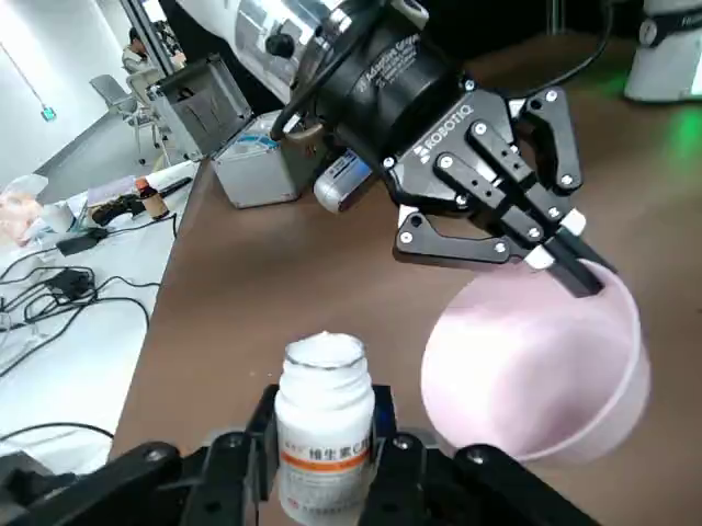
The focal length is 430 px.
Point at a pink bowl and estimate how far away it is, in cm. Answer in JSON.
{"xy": [538, 372], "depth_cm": 25.4}
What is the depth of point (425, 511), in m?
0.08
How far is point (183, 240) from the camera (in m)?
0.87
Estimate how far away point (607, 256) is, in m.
0.51
